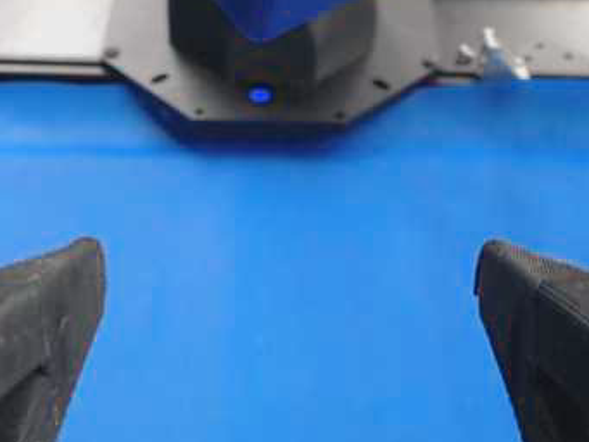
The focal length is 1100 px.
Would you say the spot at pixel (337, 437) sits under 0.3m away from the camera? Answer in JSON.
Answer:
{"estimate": false}
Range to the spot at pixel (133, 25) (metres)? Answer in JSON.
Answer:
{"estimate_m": 0.661}
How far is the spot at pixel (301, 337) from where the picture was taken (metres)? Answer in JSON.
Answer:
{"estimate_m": 0.523}
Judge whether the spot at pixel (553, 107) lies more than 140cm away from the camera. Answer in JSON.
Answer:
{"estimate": false}
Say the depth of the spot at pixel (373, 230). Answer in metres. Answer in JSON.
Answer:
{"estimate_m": 0.577}
